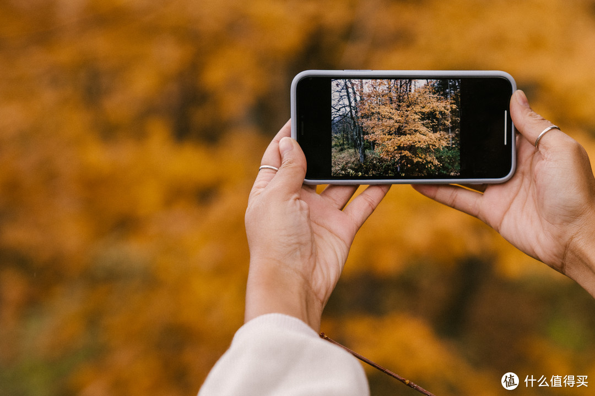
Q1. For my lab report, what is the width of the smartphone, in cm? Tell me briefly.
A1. Somewhere near 7.4 centimeters.

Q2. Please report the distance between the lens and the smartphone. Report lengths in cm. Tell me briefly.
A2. About 27.3 centimeters from the camera.

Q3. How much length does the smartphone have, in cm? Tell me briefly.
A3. Around 14.8 centimeters long.

